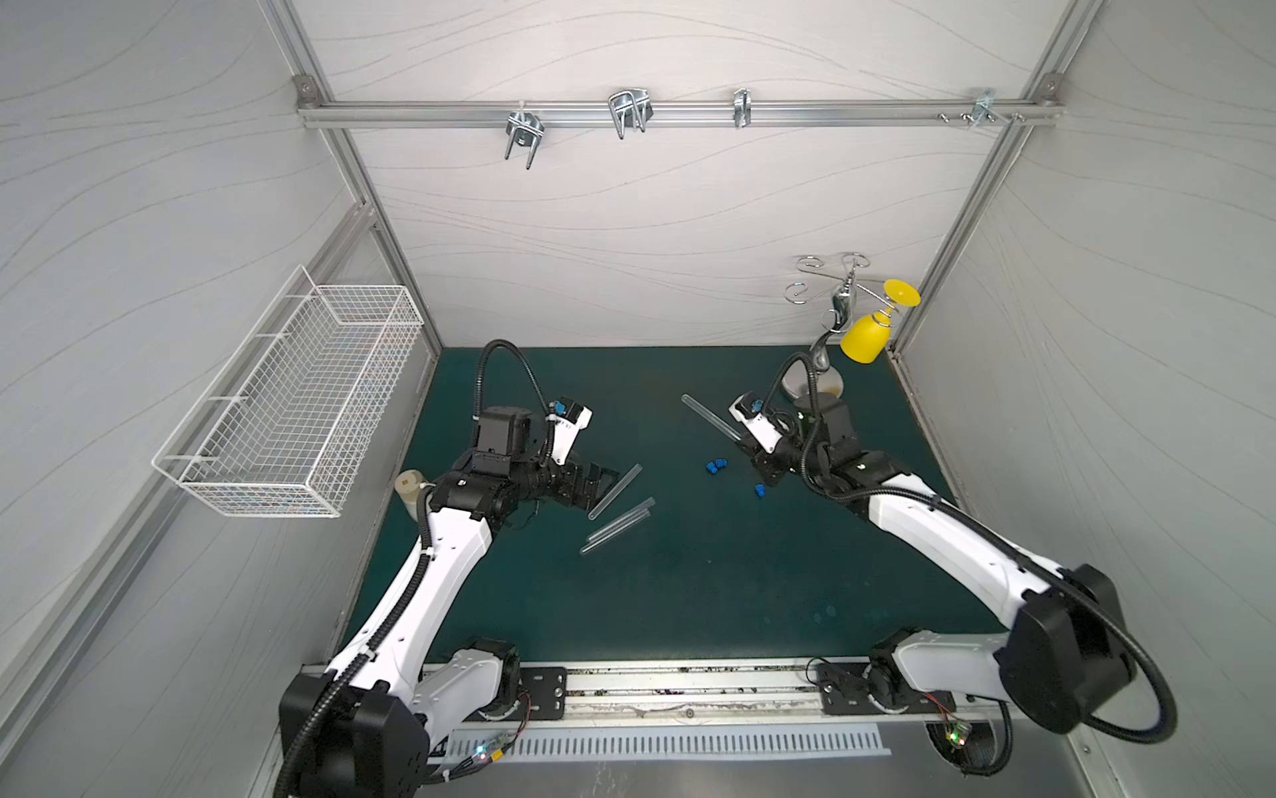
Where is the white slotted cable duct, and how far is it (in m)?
(700, 743), 0.714 m
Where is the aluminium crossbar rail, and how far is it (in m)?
(926, 112), 0.830 m
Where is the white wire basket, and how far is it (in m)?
(306, 394), 0.727 m
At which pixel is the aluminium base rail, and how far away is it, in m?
(599, 695), 0.760 m
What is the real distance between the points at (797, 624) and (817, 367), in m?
0.544
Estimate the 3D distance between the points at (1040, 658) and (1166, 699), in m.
0.077
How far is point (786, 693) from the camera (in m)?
0.762
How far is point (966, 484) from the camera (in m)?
1.041
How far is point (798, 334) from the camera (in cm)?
123.9
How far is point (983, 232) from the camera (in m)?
0.982
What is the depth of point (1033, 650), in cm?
42.5
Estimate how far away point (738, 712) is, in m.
0.741
